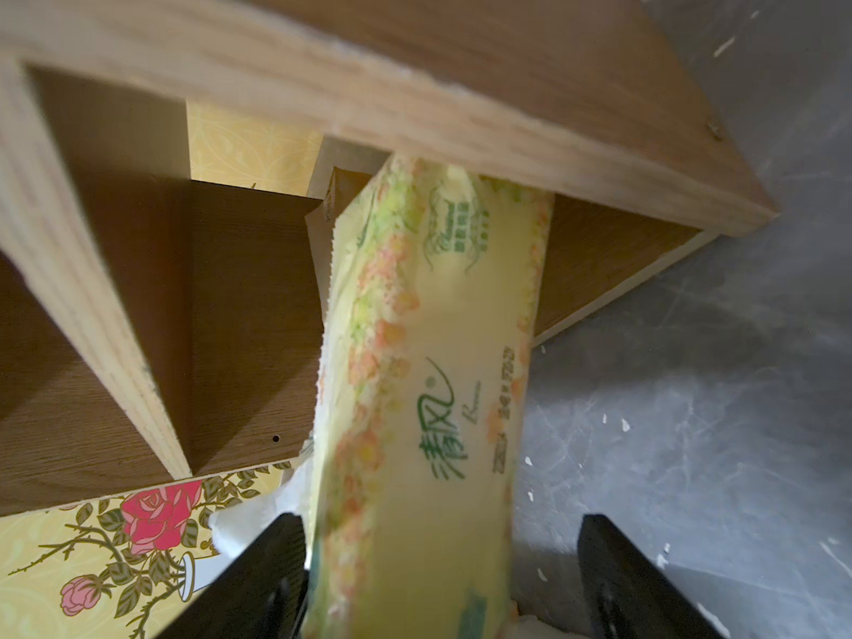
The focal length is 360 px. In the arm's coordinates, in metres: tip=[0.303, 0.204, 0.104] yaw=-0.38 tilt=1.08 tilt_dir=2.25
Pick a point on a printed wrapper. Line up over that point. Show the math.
Printed wrapper: at (440, 235)
Where the gripper would land: (648, 460)
Offset right in the picture ≈ 0.012 m, ignoring height (the point only appears left of the landing spot because of the viewpoint)
Offset up in the picture ≈ 0.069 m
Picture right, in the arm's axes = (cos(yaw), sin(yaw)) = (cos(-0.38), sin(-0.38)) = (0.929, -0.371)
Picture up, in the arm's axes = (-sin(yaw), cos(yaw)) = (0.371, 0.929)
Move = offset right × picture right + offset up × picture up = 0.012 × (0.929, -0.371) + 0.069 × (0.371, 0.929) = (0.037, 0.060) m
New position = tip + move = (0.303, 0.204) + (0.037, 0.060) = (0.340, 0.264) m
Length of the move = √(0.037² + 0.060²) = 0.070 m
Lined up to begin with (within 0.02 m)? 0.070 ≥ 0.02, so no
